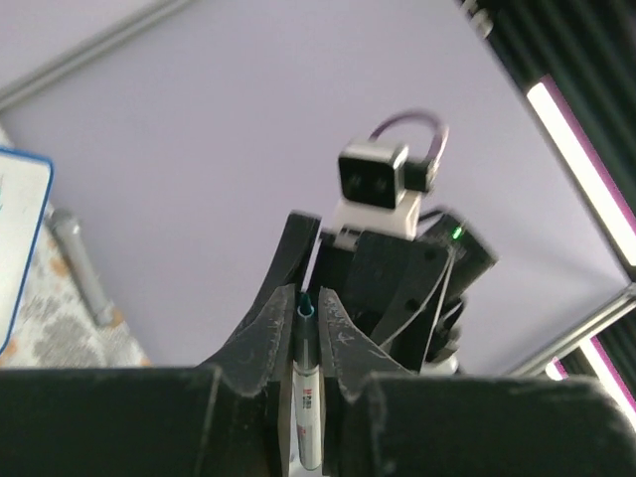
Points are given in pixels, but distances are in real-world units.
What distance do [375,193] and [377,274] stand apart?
5.5 centimetres

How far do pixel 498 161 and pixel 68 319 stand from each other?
2.840 feet

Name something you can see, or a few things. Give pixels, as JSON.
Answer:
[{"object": "green marker", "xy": [307, 397]}]

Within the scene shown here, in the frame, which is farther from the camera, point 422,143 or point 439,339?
point 422,143

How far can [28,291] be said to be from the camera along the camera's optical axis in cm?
57.8

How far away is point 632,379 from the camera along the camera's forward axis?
280.5 centimetres

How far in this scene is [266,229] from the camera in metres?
0.878

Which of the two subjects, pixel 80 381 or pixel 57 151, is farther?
pixel 57 151

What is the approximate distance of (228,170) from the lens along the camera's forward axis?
0.875 m

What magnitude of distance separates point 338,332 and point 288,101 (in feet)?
2.800

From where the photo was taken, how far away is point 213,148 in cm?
87.4

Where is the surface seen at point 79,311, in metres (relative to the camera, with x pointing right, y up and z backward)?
(-0.386, -0.118, -0.680)

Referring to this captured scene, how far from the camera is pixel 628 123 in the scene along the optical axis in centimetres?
190.0

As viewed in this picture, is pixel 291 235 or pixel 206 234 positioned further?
pixel 206 234

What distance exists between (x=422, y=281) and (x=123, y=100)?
0.826 m

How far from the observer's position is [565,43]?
2.056m

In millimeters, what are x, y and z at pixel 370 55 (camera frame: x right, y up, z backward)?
(110, 389, -910)

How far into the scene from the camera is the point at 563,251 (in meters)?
0.921
